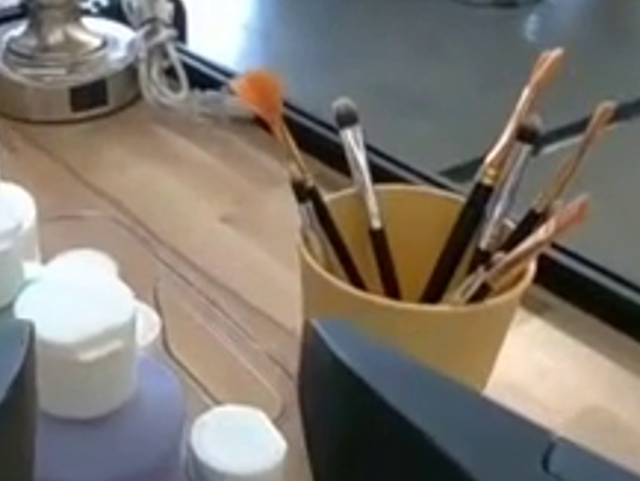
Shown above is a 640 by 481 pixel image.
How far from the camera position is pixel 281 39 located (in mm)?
3003

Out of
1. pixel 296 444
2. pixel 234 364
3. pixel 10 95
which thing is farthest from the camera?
pixel 10 95

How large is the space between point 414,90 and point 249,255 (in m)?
2.264

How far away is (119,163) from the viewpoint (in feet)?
1.999

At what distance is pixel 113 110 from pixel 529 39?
2591mm

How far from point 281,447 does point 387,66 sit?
267.4cm

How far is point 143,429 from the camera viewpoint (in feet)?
0.697

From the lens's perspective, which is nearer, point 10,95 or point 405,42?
point 10,95

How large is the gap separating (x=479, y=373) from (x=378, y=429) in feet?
0.899

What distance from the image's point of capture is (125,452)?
0.683 feet

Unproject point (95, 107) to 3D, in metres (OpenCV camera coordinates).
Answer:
(-0.157, -0.093, 0.658)

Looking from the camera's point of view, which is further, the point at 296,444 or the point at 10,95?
the point at 10,95

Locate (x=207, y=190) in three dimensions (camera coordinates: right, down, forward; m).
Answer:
(-0.070, -0.031, 0.588)

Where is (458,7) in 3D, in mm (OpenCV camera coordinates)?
(437, -775, 3328)

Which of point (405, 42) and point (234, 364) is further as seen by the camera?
point (405, 42)

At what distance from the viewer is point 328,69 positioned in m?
2.833

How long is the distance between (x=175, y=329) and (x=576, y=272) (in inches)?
7.96

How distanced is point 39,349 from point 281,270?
0.327m

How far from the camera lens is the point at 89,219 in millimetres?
551

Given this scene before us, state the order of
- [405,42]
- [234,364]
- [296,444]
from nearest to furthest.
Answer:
[296,444]
[234,364]
[405,42]

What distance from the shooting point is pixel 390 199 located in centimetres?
38.9

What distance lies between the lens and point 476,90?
9.049 ft

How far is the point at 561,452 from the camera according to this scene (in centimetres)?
7.9
